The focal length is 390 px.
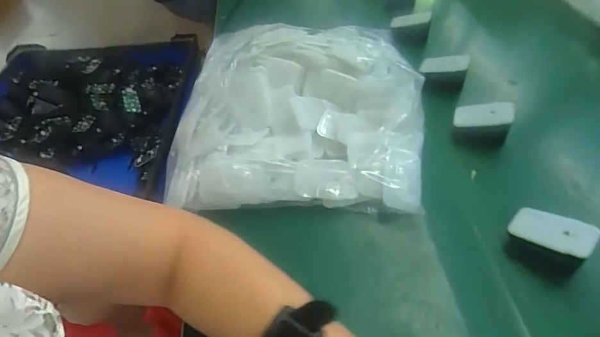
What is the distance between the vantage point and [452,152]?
47.2 cm

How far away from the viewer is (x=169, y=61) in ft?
2.979

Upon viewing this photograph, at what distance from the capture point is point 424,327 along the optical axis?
33.6cm

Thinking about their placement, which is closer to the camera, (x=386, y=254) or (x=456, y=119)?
(x=386, y=254)

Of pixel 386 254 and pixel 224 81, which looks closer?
pixel 386 254

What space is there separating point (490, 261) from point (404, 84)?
213 mm

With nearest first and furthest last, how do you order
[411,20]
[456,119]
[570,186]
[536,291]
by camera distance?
1. [536,291]
2. [570,186]
3. [456,119]
4. [411,20]

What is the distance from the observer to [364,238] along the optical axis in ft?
1.341

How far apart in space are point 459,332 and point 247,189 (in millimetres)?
244

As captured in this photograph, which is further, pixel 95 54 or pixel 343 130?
pixel 95 54

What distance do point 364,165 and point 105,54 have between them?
2.468 ft

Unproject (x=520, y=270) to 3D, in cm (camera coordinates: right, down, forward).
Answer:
(21.8, 10.0, 38.4)

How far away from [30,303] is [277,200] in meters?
0.265

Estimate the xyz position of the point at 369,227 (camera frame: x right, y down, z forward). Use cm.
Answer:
(7.4, 6.3, 41.7)

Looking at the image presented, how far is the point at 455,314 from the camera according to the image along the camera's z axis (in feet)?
1.116

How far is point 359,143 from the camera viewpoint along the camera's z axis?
0.436 m

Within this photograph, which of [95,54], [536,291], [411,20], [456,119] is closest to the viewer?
[536,291]

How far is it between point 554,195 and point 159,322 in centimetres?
82.9

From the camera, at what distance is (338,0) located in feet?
3.465

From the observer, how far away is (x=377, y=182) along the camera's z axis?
1.365 ft

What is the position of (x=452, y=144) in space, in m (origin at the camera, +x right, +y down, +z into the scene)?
(0.189, -0.030, 0.482)

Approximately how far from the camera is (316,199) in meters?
0.425

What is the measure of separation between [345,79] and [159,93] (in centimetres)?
52.4
